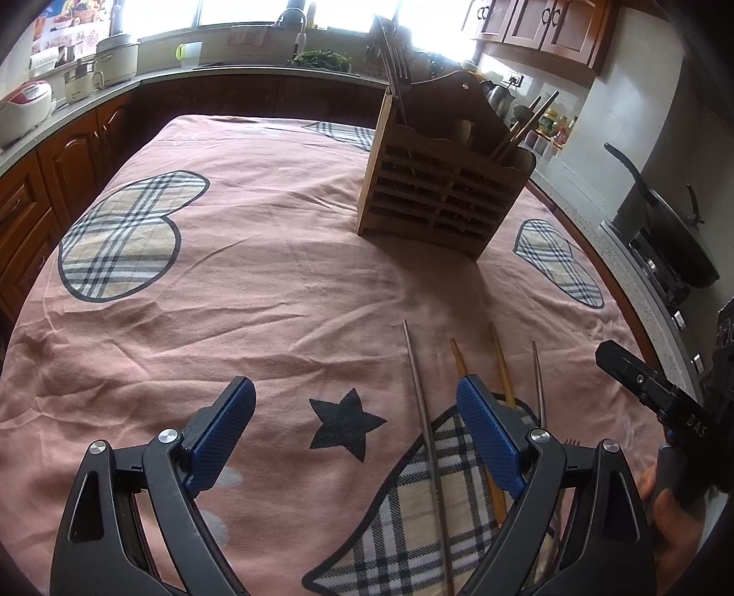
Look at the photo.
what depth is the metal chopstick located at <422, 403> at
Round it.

17cm

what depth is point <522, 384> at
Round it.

19cm

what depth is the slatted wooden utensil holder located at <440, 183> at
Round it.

23cm

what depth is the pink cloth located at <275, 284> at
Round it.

20cm

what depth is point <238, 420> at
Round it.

9cm

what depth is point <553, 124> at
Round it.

86cm

